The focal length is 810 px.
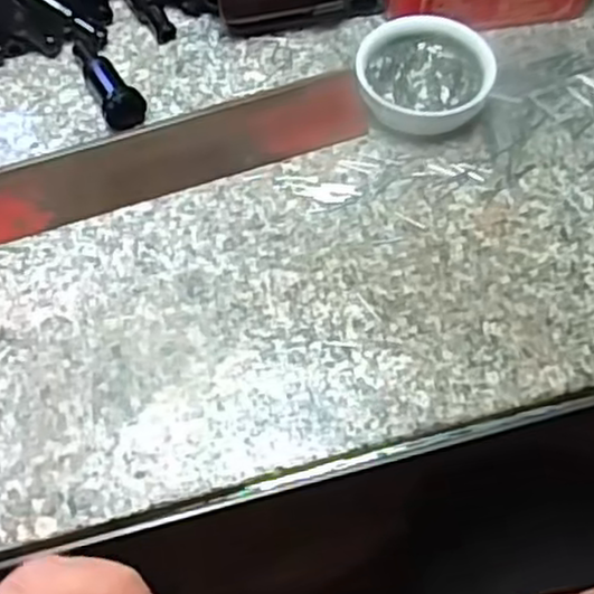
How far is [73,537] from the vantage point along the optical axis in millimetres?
340

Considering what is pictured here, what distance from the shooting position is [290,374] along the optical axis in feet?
1.232

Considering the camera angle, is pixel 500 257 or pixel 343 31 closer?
pixel 500 257

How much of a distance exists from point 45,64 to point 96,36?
3.6cm

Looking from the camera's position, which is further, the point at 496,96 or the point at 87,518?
the point at 496,96

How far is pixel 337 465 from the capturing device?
35.8 centimetres

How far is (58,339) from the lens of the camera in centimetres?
38.2

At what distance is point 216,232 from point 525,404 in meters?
0.168

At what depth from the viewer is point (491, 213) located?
421mm

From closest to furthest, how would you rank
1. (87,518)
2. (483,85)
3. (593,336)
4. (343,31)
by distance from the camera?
(87,518), (593,336), (483,85), (343,31)

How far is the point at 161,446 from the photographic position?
1.172 feet

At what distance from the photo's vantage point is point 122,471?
1.153 feet

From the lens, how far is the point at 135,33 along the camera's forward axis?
483 mm

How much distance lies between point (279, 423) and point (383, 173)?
14.9 centimetres

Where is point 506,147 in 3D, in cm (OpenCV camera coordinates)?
(11.2, -8.1, 44.2)

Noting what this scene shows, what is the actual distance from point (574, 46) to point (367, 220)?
176mm

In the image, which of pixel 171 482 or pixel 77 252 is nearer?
pixel 171 482

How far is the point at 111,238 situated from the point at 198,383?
0.094 metres

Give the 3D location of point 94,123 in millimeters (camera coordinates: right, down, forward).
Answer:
(-115, -99, 449)

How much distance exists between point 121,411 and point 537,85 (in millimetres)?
291

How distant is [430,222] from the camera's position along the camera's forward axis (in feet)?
1.368

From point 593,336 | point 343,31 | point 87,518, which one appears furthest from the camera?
point 343,31

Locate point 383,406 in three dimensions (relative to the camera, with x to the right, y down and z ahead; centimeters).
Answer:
(3.8, 4.8, 36.8)
